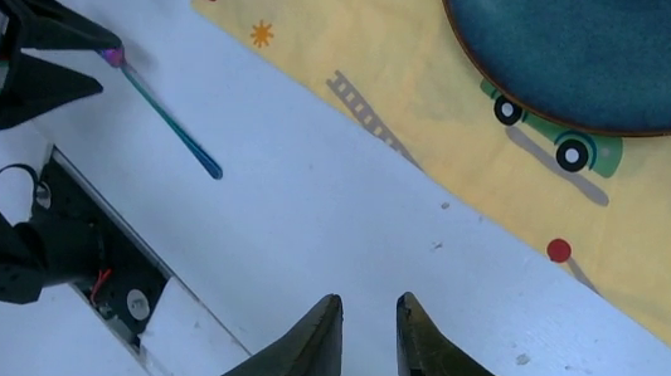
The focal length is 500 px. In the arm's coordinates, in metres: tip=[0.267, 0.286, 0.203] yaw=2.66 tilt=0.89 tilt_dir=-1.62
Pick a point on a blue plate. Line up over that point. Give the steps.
Blue plate: at (631, 33)
Spot straight below the gripper: (511, 243)
Offset right in the picture ≈ 0.065 m
Offset up in the picture ≈ 0.111 m
Picture right, in the arm's axes = (cos(yaw), sin(yaw)) = (cos(2.66), sin(2.66)) = (-0.886, 0.463)
Picture up, in the arm's axes = (-sin(yaw), cos(yaw)) = (-0.463, -0.886)
Move = offset right × picture right + offset up × picture up = 0.065 × (-0.886, 0.463) + 0.111 × (-0.463, -0.886) = (-0.109, -0.068) m
Target = tip + move = (0.267, 0.286) + (-0.109, -0.068) = (0.158, 0.218) m
Distance to move = √((-0.109)² + (-0.068)²) = 0.128 m
Lined up before moving (within 0.02 m)? 0.128 ≥ 0.02, so no
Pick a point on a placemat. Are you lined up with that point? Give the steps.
Placemat: at (667, 224)
Spot straight below the gripper: (511, 243)
Offset right in the picture ≈ 0.084 m
Offset up in the picture ≈ 0.014 m
Picture right, in the arm's axes = (cos(yaw), sin(yaw)) = (cos(2.66), sin(2.66)) = (-0.886, 0.463)
Picture up, in the arm's axes = (-sin(yaw), cos(yaw)) = (-0.463, -0.886)
Move = offset right × picture right + offset up × picture up = 0.084 × (-0.886, 0.463) + 0.014 × (-0.463, -0.886) = (-0.081, 0.026) m
Target = tip + move = (0.267, 0.286) + (-0.081, 0.026) = (0.186, 0.312) m
Distance to move = √((-0.081)² + 0.026²) = 0.085 m
Lined up (within 0.02 m)? 0.085 ≥ 0.02, so no
